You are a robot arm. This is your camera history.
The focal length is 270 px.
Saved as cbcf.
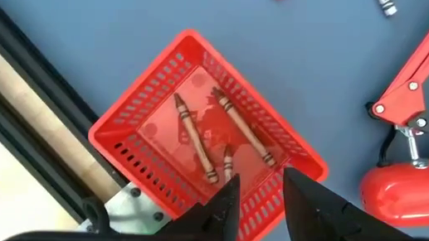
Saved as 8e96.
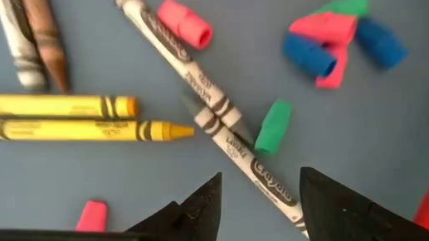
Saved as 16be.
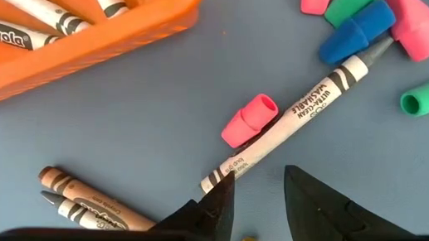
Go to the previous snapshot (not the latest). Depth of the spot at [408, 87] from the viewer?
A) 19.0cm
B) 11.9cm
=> B
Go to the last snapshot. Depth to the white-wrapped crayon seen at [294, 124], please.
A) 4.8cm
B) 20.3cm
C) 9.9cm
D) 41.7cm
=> C
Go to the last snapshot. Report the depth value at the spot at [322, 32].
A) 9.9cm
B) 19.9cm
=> A
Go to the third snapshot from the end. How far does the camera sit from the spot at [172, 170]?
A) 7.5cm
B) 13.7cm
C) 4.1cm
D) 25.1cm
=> D
